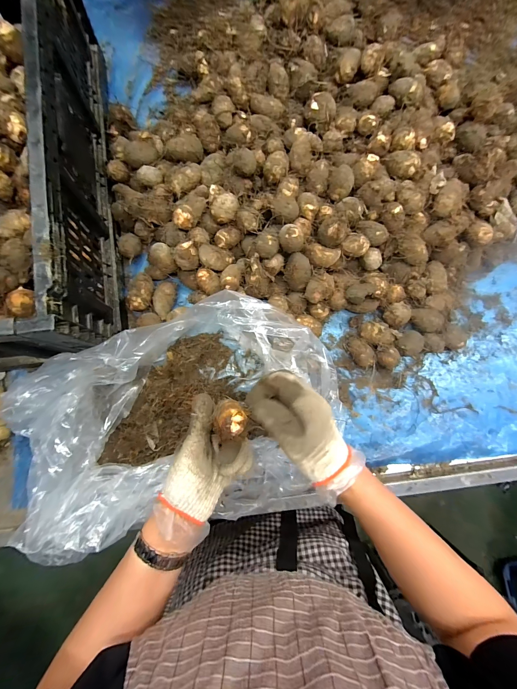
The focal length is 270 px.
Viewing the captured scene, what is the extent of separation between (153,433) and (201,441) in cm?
17.7

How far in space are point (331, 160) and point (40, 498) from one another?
2.183 feet

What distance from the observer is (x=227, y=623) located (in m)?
0.24

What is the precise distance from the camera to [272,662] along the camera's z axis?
0.687ft

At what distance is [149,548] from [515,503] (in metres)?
1.55

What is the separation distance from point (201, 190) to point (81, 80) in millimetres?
272

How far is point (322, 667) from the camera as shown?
199mm

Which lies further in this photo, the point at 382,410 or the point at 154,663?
the point at 382,410

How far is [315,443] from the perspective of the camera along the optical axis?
10.90 inches

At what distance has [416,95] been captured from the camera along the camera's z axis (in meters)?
0.45

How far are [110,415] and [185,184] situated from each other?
375mm

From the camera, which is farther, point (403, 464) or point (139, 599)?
point (403, 464)

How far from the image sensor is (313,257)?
429mm

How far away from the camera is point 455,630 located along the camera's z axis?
0.27 m

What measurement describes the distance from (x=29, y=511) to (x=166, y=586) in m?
0.21

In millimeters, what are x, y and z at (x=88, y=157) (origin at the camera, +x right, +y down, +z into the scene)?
(-272, -299, 438)

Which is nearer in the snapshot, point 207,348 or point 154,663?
point 154,663

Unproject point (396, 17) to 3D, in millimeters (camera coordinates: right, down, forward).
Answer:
(260, -617, 516)

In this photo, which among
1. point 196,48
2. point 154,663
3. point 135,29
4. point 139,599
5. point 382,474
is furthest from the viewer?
point 135,29

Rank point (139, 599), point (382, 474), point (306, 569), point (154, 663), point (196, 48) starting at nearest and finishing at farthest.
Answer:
point (154, 663) → point (139, 599) → point (306, 569) → point (382, 474) → point (196, 48)

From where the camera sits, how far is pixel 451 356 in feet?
1.55

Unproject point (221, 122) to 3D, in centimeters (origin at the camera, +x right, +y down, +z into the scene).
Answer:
(-6.1, -37.2, 45.8)

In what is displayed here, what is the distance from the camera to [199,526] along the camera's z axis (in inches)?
11.92
